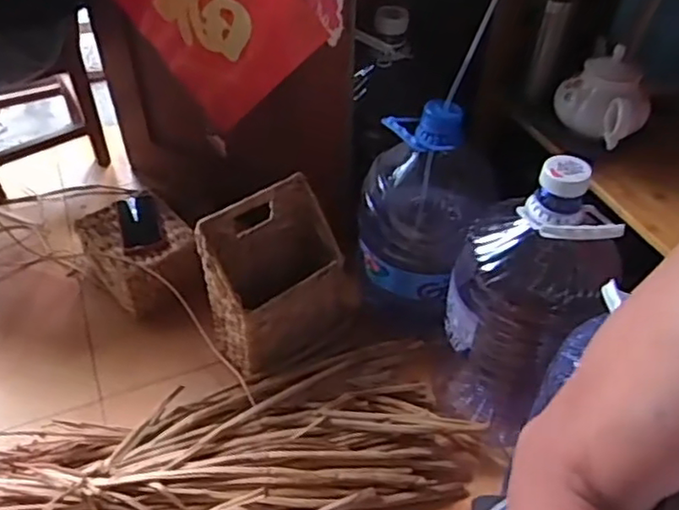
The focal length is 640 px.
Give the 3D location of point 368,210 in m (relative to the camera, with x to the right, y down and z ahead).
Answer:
(0.049, -0.075, 1.080)

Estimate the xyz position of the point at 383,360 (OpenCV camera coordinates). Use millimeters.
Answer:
(79, 188, 1145)

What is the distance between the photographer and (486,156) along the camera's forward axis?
108.2 centimetres

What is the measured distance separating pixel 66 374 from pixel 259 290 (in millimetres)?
386

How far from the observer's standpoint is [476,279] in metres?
0.855

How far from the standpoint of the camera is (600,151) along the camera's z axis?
1008mm

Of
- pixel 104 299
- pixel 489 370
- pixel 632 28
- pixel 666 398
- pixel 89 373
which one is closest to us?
pixel 666 398

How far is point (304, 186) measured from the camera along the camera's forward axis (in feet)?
3.591

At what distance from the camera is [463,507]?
97.1 centimetres

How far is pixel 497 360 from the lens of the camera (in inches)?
35.45

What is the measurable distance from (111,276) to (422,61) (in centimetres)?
72.6

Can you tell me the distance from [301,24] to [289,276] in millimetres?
482

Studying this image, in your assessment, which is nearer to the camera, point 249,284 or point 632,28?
point 632,28

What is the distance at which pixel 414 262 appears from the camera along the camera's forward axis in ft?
3.399

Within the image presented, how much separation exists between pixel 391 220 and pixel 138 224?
0.979 metres

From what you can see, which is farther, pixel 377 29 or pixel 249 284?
pixel 249 284

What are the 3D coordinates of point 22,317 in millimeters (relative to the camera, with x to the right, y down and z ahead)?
(-613, 120, 1234)

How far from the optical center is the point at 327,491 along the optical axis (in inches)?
37.36

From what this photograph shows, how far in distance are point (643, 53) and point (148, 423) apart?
988 mm

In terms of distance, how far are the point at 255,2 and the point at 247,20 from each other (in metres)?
0.043

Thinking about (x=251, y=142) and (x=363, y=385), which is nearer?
(x=363, y=385)

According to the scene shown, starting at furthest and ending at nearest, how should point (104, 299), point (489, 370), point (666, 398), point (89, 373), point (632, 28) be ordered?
point (104, 299)
point (89, 373)
point (632, 28)
point (489, 370)
point (666, 398)

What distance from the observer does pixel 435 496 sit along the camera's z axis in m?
0.971
